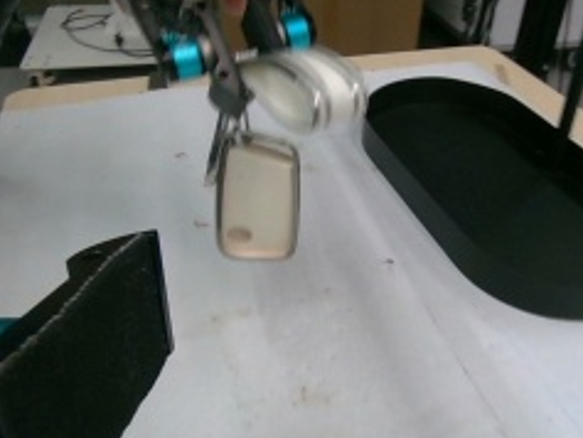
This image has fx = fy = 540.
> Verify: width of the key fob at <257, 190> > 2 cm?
Yep
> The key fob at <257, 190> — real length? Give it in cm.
5.6 cm
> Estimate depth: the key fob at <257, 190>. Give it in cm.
23.9 cm
